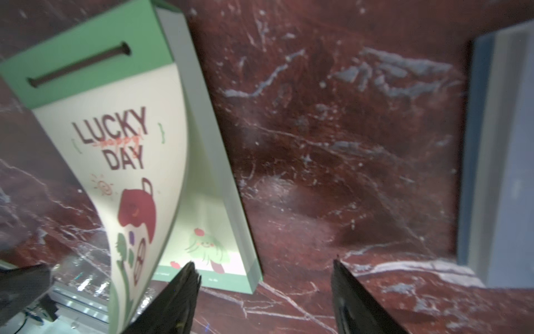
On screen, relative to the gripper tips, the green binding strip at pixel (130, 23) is higher.
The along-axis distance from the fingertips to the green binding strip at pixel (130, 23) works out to 1.8 cm.
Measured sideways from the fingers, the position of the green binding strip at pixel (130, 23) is 4.8 cm left.
